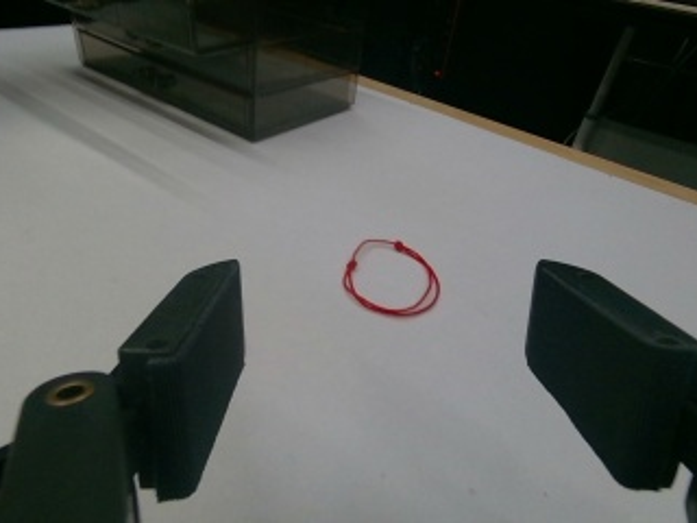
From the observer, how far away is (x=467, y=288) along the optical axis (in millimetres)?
249

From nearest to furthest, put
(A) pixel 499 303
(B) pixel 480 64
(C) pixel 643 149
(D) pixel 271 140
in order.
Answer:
(A) pixel 499 303, (D) pixel 271 140, (C) pixel 643 149, (B) pixel 480 64

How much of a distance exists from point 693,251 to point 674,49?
1.450 metres

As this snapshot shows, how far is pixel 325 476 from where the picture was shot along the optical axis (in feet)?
0.506

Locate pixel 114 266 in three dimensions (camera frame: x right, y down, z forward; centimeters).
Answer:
(-11.1, 0.3, 22.3)

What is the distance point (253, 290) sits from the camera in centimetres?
22.4

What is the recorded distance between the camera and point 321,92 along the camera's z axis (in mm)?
401

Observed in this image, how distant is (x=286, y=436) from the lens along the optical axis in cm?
16.4

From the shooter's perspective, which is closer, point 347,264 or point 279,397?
point 279,397

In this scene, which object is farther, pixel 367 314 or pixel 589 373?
pixel 367 314

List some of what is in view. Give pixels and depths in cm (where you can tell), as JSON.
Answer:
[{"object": "red band", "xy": [390, 275]}, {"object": "box", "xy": [223, 53], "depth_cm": 33.7}]

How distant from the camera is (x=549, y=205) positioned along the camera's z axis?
1.120 feet

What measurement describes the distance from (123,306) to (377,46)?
5.284 feet

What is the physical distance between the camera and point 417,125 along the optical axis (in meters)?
0.438

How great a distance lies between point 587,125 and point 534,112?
0.837ft

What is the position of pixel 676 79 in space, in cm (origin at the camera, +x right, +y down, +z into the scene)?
(98.9, -54.9, 142.2)

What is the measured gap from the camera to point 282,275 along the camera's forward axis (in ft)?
0.774

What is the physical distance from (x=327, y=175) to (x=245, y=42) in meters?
0.106
